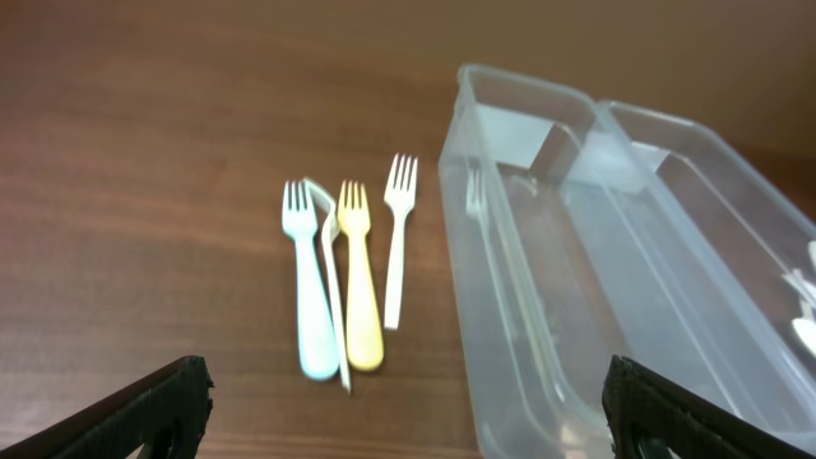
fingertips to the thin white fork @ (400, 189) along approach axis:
27 centimetres
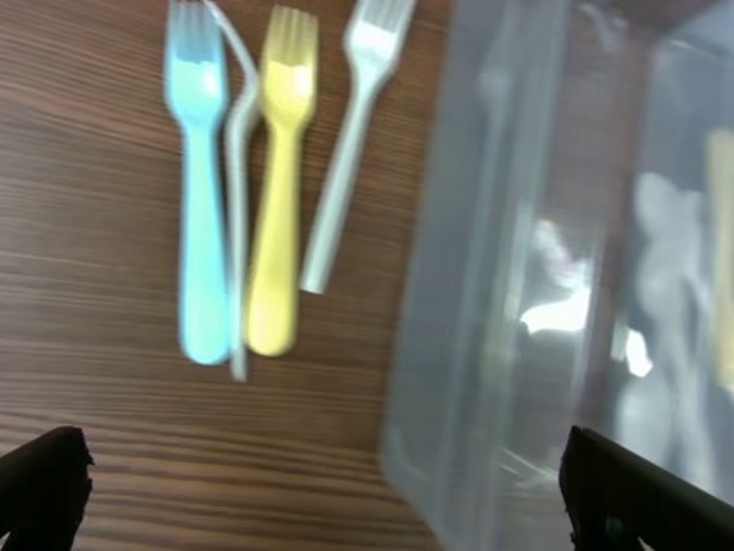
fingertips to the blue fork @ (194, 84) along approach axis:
16 centimetres
